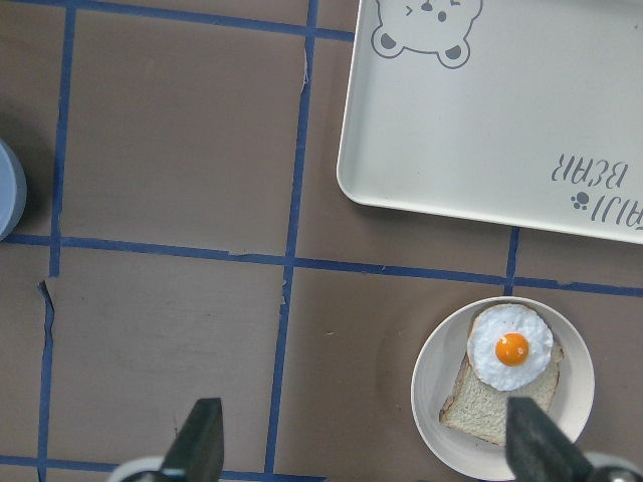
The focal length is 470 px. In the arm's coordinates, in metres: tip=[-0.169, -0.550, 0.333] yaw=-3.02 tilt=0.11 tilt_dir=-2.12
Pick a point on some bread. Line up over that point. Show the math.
Bread: pixel (474, 411)
Going straight down, the gripper lands at: (316, 289)
Offset right in the picture ≈ 0.166 m
Offset up in the picture ≈ -0.133 m
Picture right, in the arm's axes = (cos(yaw), sin(yaw)) = (cos(-3.02), sin(-3.02)) = (-0.993, -0.121)
Picture up, in the arm's axes = (-sin(yaw), cos(yaw)) = (0.121, -0.993)
Move = offset right × picture right + offset up × picture up = 0.166 × (-0.993, -0.121) + (-0.133) × (0.121, -0.993) = (-0.181, 0.112) m
New position = tip + move = (-0.169, -0.550) + (-0.181, 0.112) = (-0.350, -0.438) m
Distance to move = √((-0.181)² + 0.112²) = 0.213 m
Lined up already (within 0.02 m)? 0.213 ≥ 0.02, so no
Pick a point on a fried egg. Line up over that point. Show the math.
Fried egg: pixel (509, 343)
Going straight down, the gripper lands at: (316, 289)
Offset right in the picture ≈ 0.196 m
Offset up in the picture ≈ -0.057 m
Picture right, in the arm's axes = (cos(yaw), sin(yaw)) = (cos(-3.02), sin(-3.02)) = (-0.993, -0.121)
Picture up, in the arm's axes = (-sin(yaw), cos(yaw)) = (0.121, -0.993)
Move = offset right × picture right + offset up × picture up = 0.196 × (-0.993, -0.121) + (-0.057) × (0.121, -0.993) = (-0.202, 0.033) m
New position = tip + move = (-0.169, -0.550) + (-0.202, 0.033) = (-0.371, -0.517) m
Distance to move = √((-0.202)² + 0.033²) = 0.205 m
Lined up already (within 0.02 m)? 0.205 ≥ 0.02, so no
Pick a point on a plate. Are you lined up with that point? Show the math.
Plate: pixel (478, 459)
Going straight down, the gripper lands at: (316, 289)
Offset right in the picture ≈ 0.174 m
Offset up in the picture ≈ -0.191 m
Picture right, in the arm's axes = (cos(yaw), sin(yaw)) = (cos(-3.02), sin(-3.02)) = (-0.993, -0.121)
Picture up, in the arm's axes = (-sin(yaw), cos(yaw)) = (0.121, -0.993)
Move = offset right × picture right + offset up × picture up = 0.174 × (-0.993, -0.121) + (-0.191) × (0.121, -0.993) = (-0.196, 0.169) m
New position = tip + move = (-0.169, -0.550) + (-0.196, 0.169) = (-0.365, -0.381) m
Distance to move = √((-0.196)² + 0.169²) = 0.259 m
Lined up (within 0.02 m)? 0.259 ≥ 0.02, so no
